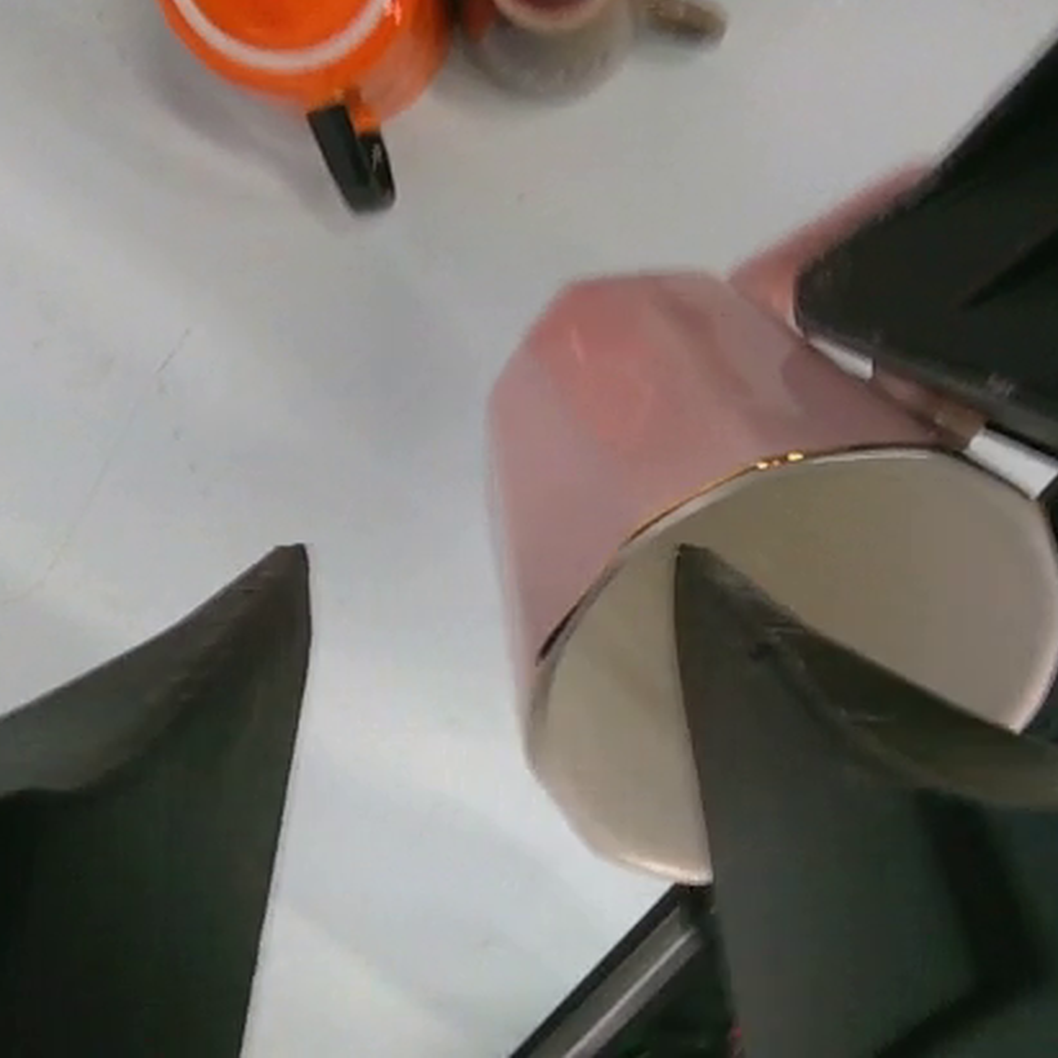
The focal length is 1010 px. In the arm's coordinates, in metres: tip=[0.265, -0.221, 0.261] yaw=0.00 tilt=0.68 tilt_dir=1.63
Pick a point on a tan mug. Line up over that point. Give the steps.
Tan mug: at (559, 1)
Where the gripper would land: (494, 549)
Offset right in the image: about 0.011 m
Offset up in the image: about 0.116 m
Image right, in the arm's axes = (cos(yaw), sin(yaw)) = (cos(0.00), sin(0.00)) = (1.000, 0.000)
Image up, in the arm's axes = (-sin(yaw), cos(yaw)) = (0.000, 1.000)
Move = offset right * image right + offset up * image up = 0.011 * (1.000, 0.000) + 0.116 * (0.000, 1.000) = (0.011, 0.116) m
Goal = tip + move = (0.265, -0.221) + (0.011, 0.116) = (0.276, -0.105) m
Length of the move = sqrt(0.011^2 + 0.116^2) = 0.117 m
Lined up before the move (within 0.02 m)? 0.117 >= 0.02, so no
